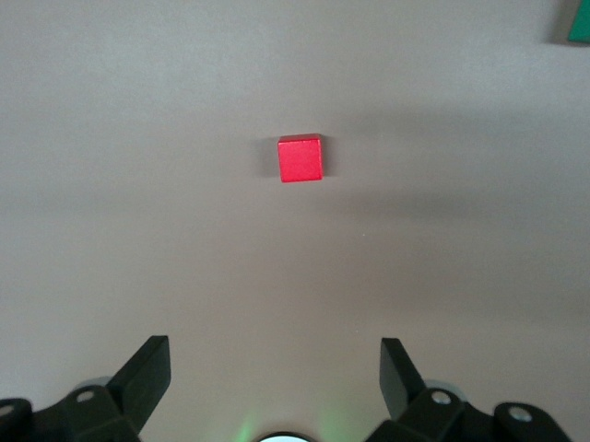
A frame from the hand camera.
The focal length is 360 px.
far object pixel (412,415) vs pixel (79,165): pixel (79,165)
less depth (pixel (548,355) vs pixel (472,174)): pixel (472,174)
distance camera to pixel (100,250) (cm): 52.6
spatial distance pixel (79,165) to pixel (548,355) (cm): 76.4
deeper object, pixel (18,396) vs pixel (444,282): pixel (18,396)
spatial distance pixel (100,250) to pixel (412,415) (cm): 53.8
